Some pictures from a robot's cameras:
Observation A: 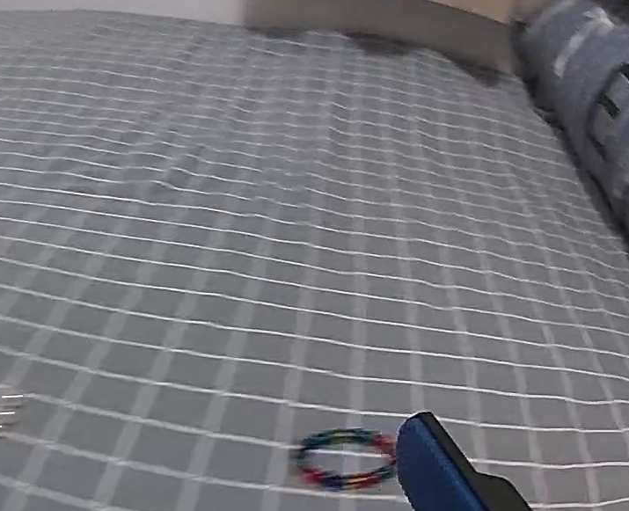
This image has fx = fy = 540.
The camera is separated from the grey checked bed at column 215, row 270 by 0.505 m.
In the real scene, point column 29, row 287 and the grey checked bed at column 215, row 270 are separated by 0.174 m, point to point.
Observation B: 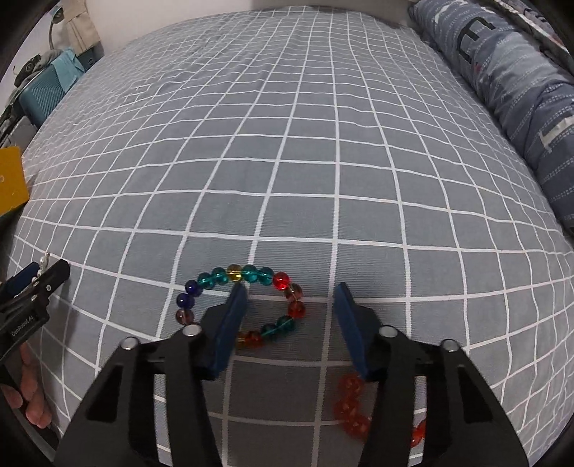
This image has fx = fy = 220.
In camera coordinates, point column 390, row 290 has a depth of 0.121 m.
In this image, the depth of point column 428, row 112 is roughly 0.241 m.
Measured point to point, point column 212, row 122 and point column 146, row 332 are 0.212 m apart.
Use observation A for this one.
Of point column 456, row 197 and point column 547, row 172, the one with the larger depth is point column 547, row 172.
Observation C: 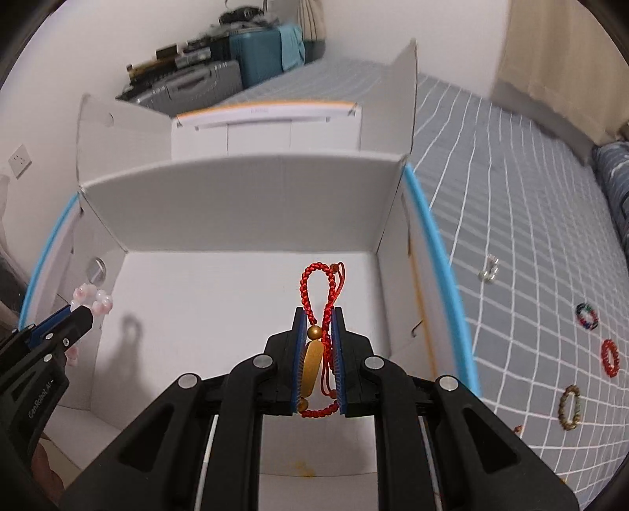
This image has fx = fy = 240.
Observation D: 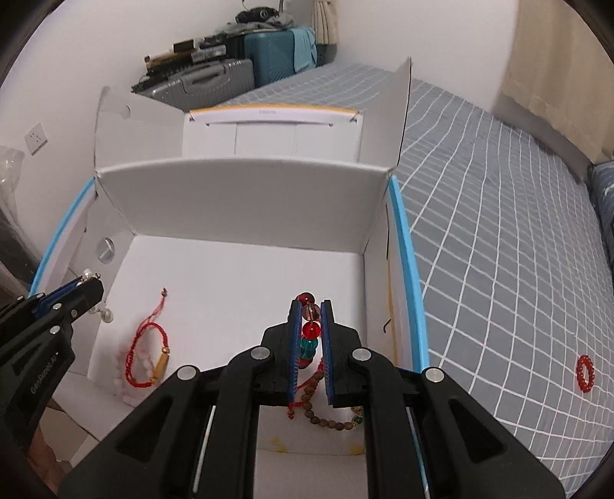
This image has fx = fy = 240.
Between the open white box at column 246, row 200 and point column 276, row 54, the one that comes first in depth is the open white box at column 246, row 200.
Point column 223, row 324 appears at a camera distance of 0.221 m.
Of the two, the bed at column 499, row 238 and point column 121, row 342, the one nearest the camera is point column 121, row 342.
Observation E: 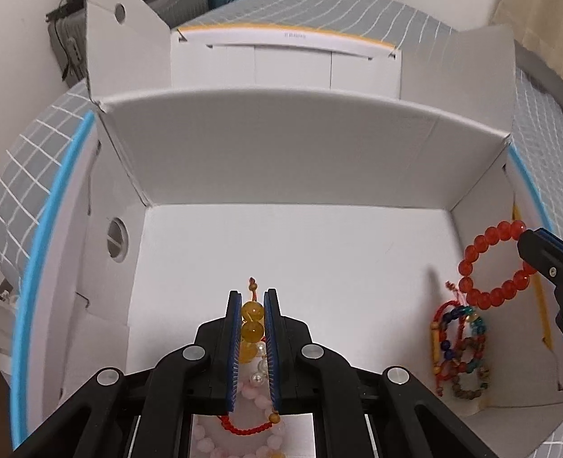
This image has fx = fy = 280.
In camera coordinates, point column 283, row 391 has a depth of 0.066 m.
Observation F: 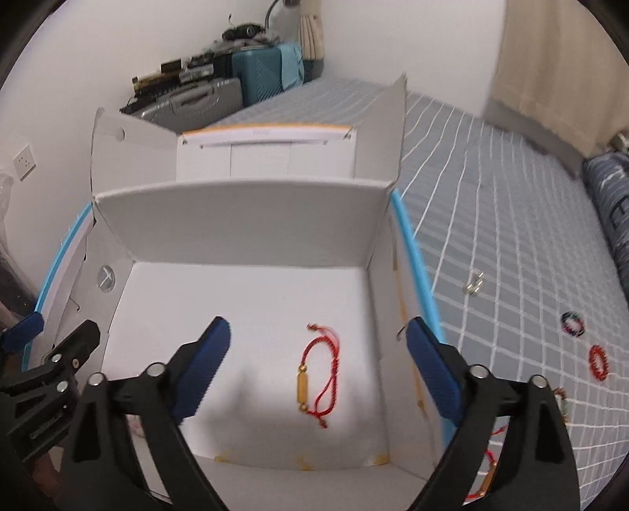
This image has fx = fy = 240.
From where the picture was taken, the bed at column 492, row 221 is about 0.398 m away.
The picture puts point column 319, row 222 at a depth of 0.232 m.
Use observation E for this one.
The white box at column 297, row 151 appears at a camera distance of 0.197 m.
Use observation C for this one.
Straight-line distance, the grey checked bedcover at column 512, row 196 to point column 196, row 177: 0.542 m.
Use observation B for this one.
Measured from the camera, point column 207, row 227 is 0.143 m away.
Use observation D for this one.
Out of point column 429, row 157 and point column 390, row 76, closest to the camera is point column 429, row 157.
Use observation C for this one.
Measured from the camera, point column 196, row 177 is 0.174 m away.
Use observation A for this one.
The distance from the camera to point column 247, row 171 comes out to 0.684 m.
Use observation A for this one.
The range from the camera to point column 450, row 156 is 0.819 m.
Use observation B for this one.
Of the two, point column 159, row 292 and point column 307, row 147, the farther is point column 307, row 147.
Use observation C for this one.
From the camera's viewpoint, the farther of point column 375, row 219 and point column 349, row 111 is point column 349, row 111.
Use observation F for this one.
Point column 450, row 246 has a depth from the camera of 0.334 m.
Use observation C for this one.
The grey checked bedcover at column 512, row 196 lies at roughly 0.377 m from the camera.
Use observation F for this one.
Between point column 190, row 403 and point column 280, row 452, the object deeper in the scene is point column 280, row 452.
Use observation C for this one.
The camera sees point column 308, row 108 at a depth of 0.350 m.
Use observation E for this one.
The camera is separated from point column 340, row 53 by 0.339 m.
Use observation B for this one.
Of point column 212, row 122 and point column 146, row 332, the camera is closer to point column 146, row 332.
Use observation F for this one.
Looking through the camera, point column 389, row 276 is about 0.203 m away.
